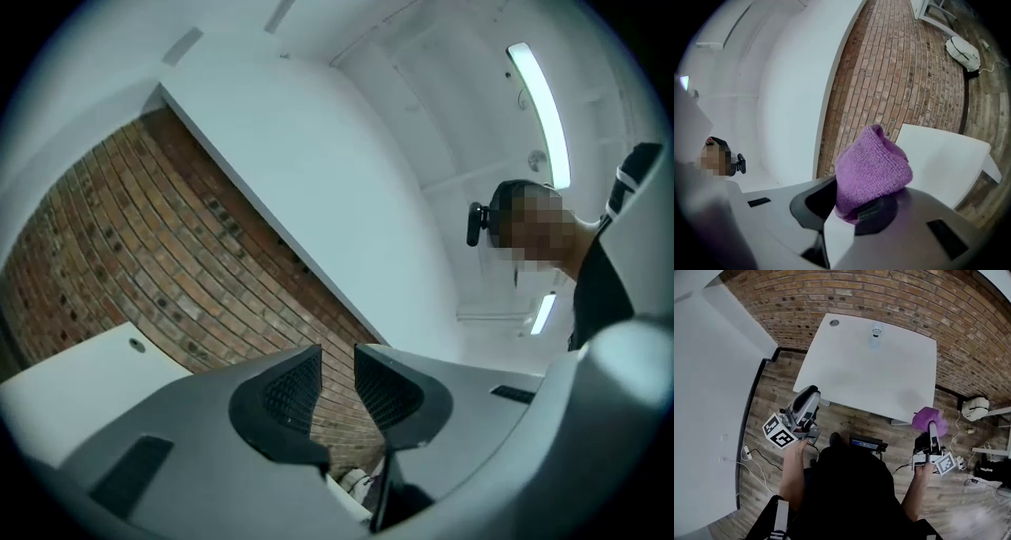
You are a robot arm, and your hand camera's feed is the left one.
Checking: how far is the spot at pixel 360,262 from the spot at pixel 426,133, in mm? 1556 mm.
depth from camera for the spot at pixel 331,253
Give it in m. 0.738 m.
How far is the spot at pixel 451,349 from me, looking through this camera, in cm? 216.1 cm.
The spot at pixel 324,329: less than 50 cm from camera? No.
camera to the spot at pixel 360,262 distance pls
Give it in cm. 85.4 cm.
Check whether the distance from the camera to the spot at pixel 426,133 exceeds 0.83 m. Yes.
